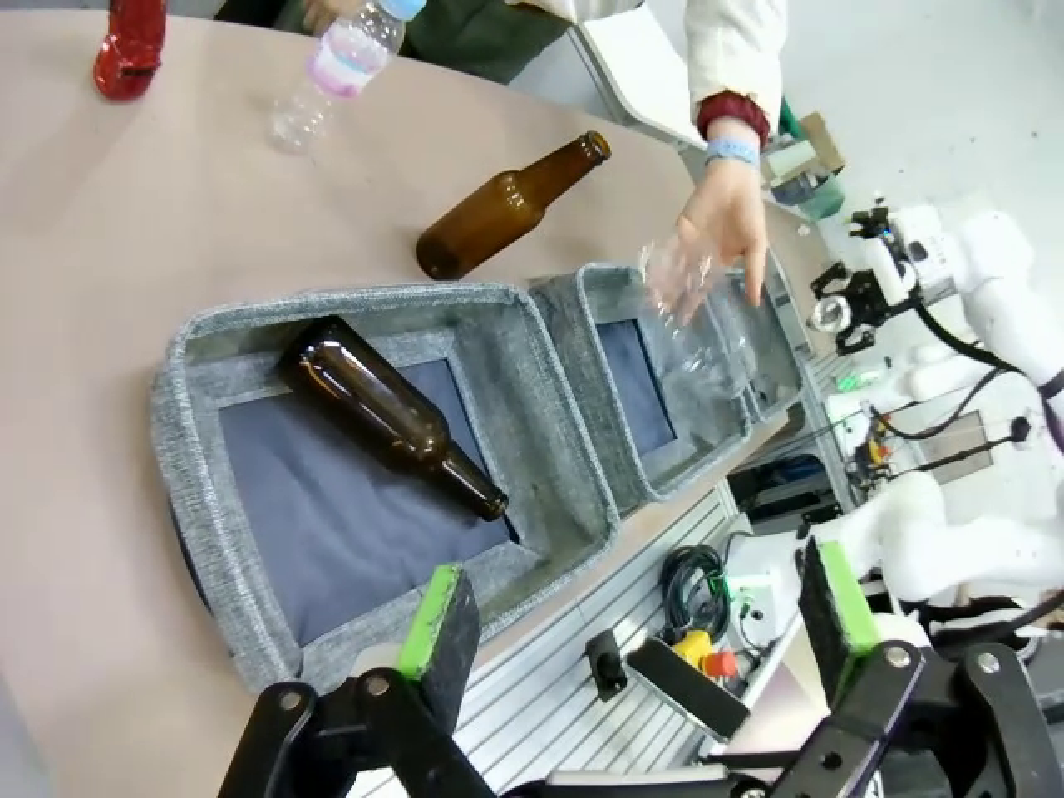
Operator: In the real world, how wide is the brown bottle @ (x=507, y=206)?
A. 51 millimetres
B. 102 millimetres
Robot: A
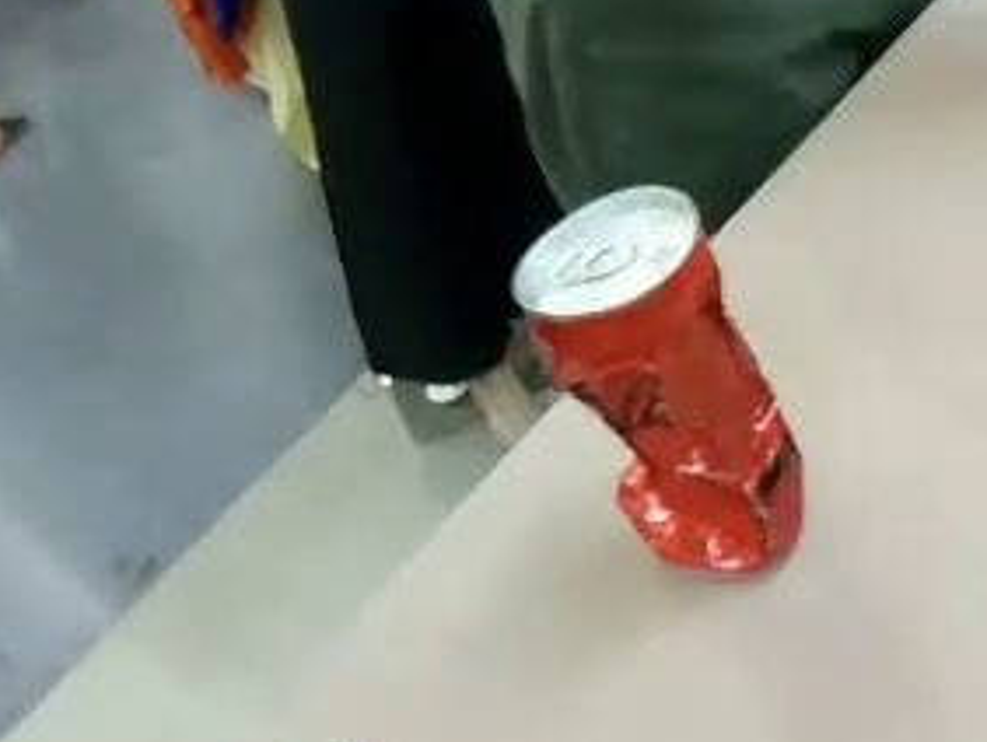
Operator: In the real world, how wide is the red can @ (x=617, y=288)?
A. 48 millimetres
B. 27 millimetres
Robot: A
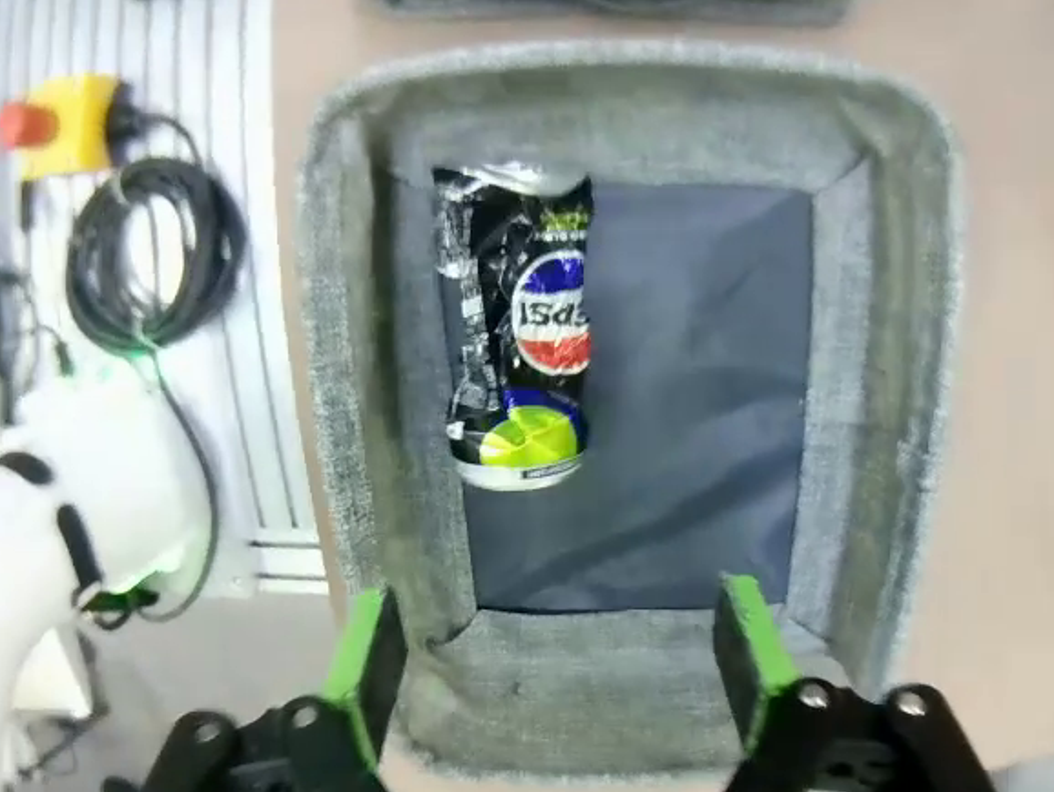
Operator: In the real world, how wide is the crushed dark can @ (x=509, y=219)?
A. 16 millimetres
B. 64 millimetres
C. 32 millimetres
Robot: B
